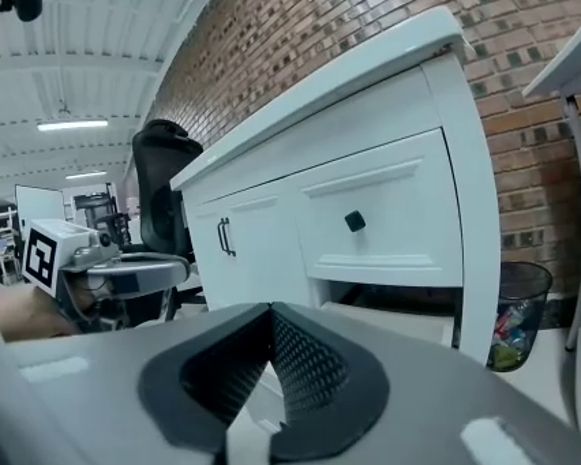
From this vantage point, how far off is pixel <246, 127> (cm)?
Roughly 40.4 cm.
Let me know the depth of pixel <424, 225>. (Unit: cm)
It's 26.9 cm away.
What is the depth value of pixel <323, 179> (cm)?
Around 35.5 cm.
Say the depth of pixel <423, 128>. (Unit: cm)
About 23.2 cm from the camera.
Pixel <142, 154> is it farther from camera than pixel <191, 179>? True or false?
True.
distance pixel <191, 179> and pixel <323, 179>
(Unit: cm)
My estimate is 53.2 cm.
